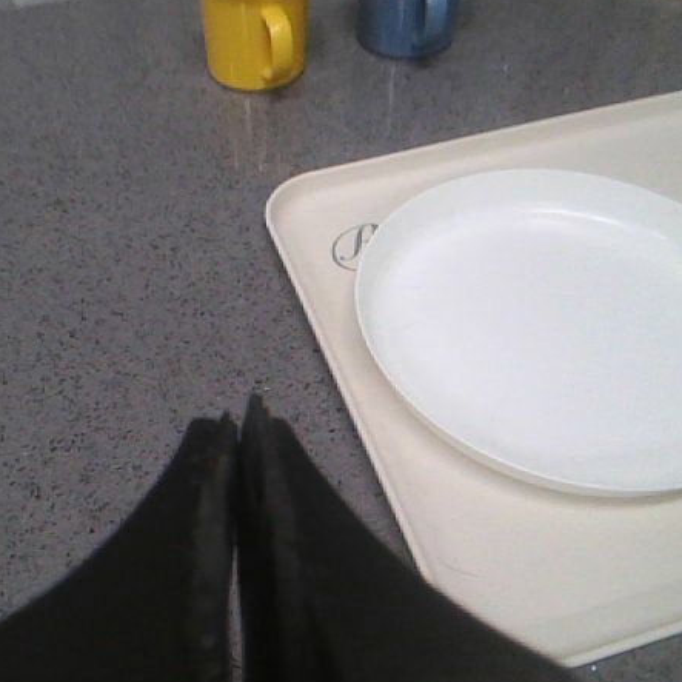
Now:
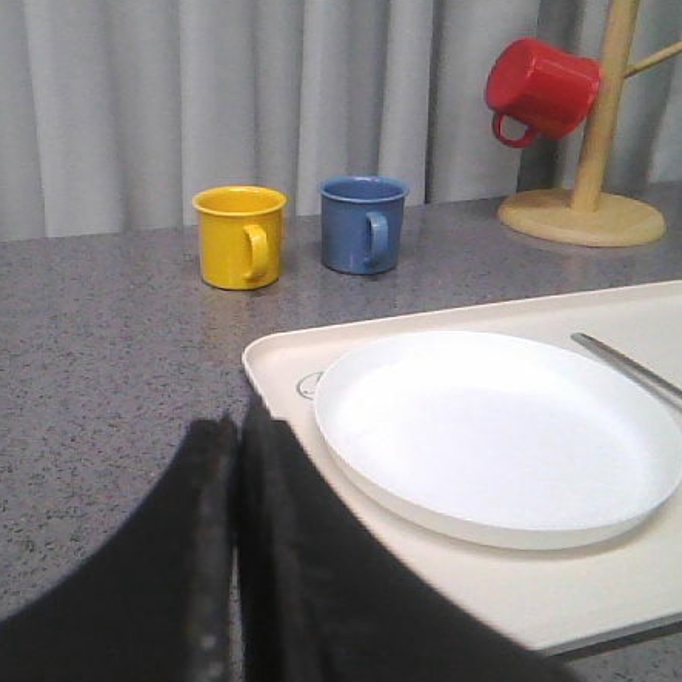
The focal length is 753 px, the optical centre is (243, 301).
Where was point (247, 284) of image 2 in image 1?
[266, 84]
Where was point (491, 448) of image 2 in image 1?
[565, 342]
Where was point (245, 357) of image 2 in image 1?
[267, 212]
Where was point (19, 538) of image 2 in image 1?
[22, 479]
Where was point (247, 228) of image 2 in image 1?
[264, 13]
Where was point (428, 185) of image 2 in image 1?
out of view
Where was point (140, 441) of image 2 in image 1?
[150, 335]
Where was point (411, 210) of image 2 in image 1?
out of view
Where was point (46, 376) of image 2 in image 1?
[34, 236]
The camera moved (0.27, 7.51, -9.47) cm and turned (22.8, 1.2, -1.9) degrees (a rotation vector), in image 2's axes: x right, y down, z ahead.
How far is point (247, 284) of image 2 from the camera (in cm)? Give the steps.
In image 1: (266, 84)
Lens distortion: small
Corrected for the turn = (266, 84) rotated by (-22.8, -1.2, 1.9) degrees = (252, 390)
Shift in y = 390 - 284 = 106 px
Pixels from centre = 390 - 301 = 89 px
Depth = (focal length · move down - pixels from centre · move ahead) / shift = (753 · 7.51 - 89 · (-9.47)) / 106 = (5655.03 - (-842.83)) / 106 = 6497.86 / 106 = 61.3 cm
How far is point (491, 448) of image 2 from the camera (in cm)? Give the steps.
In image 1: (565, 342)
Lens distortion: small
Corrected for the turn = (565, 342) rotated by (-22.8, -1.2, 1.9) degrees = (574, 677)
Shift in y = 677 - 448 = 229 px
Pixels from centre = 677 - 301 = 376 px
Depth = (focal length · move down - pixels from centre · move ahead) / shift = (753 · 7.51 - 376 · (-9.47)) / 229 = (5655.03 - (-3560.72)) / 229 = 9215.75 / 229 = 40.2 cm
